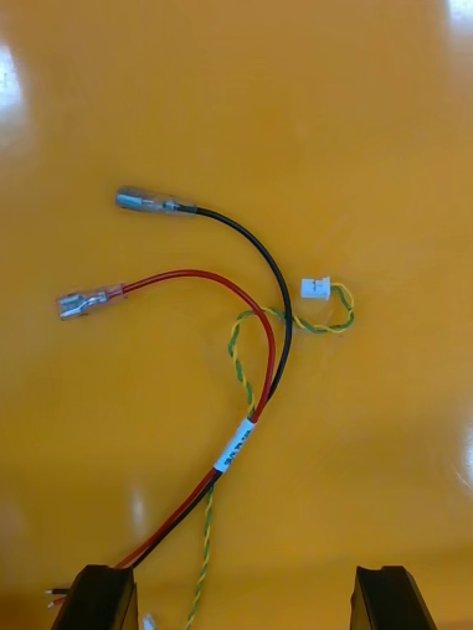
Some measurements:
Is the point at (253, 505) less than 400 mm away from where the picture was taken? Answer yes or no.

yes

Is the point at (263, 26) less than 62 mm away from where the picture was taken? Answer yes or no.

no

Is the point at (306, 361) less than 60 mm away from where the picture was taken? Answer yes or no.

no

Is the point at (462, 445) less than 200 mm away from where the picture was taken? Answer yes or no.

yes

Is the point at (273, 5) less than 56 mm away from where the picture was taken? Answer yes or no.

no

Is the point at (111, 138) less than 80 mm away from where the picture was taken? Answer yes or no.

no

